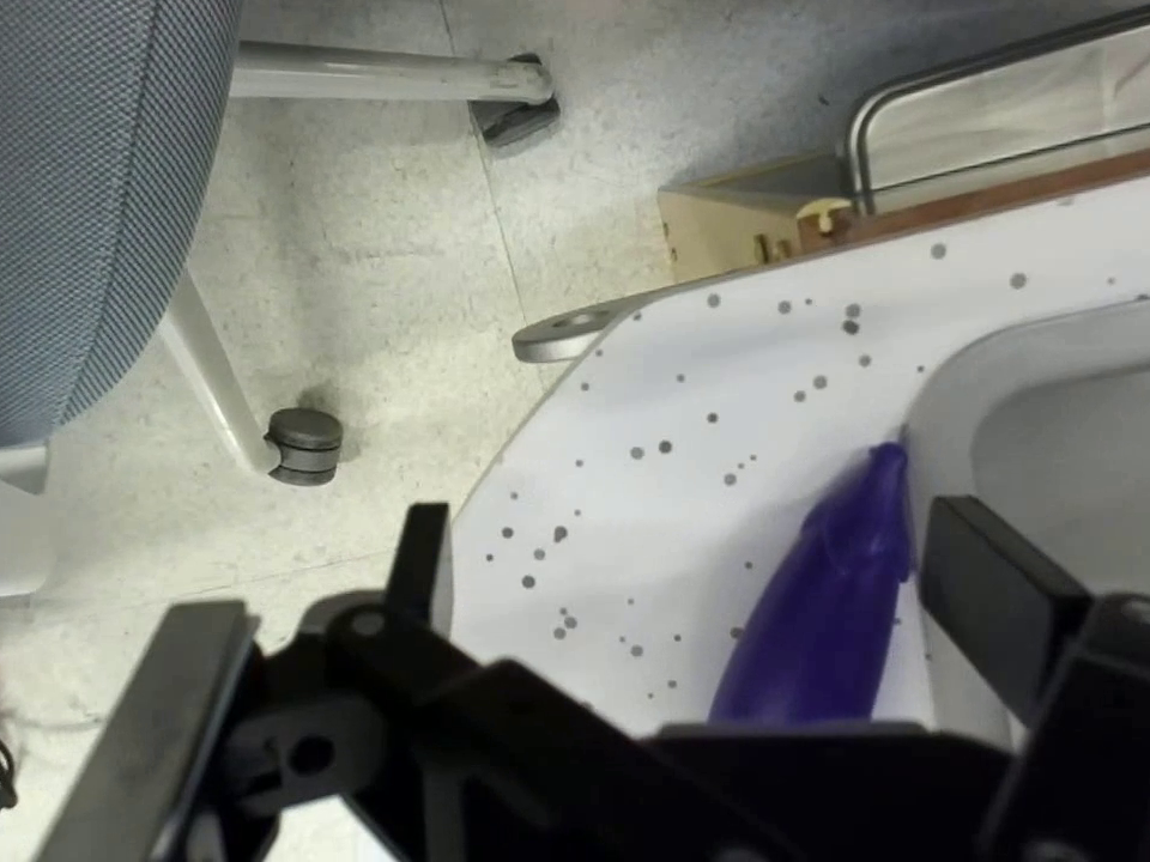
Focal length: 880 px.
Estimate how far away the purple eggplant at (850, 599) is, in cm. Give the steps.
Real span ~ 2.5 cm
Endpoints: (777, 572), (894, 616)
Apparent span = sqrt((894 - 777)**2 + (616 - 572)**2) = 125 px
Depth = focal length * real span / apparent span = 880 * 2.5 / 125 = 17.6 cm
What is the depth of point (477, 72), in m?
0.637
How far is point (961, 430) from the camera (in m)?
0.193
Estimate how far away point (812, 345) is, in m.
0.195
